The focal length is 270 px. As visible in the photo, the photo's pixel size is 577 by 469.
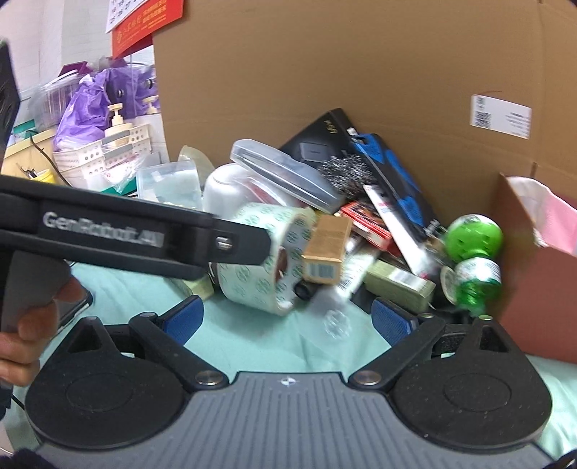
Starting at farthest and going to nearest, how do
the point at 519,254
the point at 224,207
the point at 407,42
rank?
1. the point at 224,207
2. the point at 407,42
3. the point at 519,254

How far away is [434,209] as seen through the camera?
32.5 centimetres

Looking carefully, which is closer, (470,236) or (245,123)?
(470,236)

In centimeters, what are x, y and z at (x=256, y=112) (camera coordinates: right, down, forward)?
(-4.8, -19.4, 38.7)

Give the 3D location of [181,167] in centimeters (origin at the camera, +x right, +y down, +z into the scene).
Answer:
(-14.1, -9.2, 33.3)

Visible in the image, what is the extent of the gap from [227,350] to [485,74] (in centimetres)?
38.9

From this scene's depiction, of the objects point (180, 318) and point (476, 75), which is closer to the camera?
point (180, 318)

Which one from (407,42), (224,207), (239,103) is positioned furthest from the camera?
(239,103)

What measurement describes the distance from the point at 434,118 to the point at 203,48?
38.5cm

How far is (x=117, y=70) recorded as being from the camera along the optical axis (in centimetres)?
56.8

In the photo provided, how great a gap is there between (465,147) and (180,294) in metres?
0.363

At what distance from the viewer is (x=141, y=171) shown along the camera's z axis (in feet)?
0.999

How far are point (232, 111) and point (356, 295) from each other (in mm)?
347

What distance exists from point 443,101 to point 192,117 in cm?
42.6

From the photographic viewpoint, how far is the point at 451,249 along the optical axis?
22.9 cm

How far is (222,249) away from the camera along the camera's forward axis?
12.5 cm

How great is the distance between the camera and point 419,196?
0.928 feet

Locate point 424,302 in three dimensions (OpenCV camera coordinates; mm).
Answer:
(114, 55, 201)

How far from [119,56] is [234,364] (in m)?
0.773

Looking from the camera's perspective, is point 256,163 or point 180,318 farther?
point 256,163

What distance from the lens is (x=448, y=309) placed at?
21.0 centimetres

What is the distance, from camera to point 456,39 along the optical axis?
0.661ft

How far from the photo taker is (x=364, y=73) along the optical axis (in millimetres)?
284
